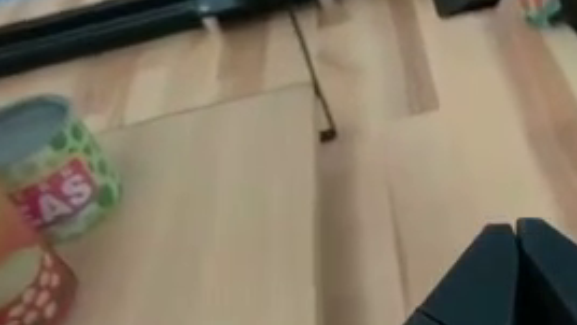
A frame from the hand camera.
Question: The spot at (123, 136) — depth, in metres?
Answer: 0.489 metres

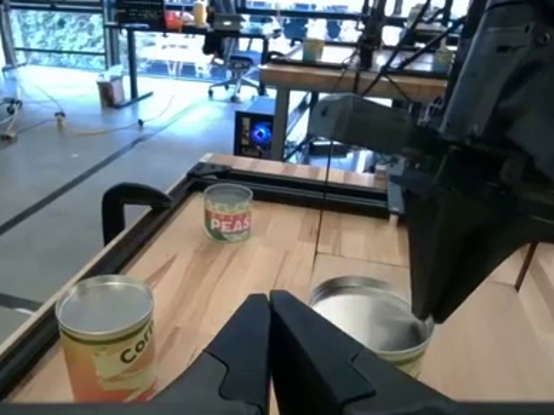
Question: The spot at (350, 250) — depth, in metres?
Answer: 0.616 metres

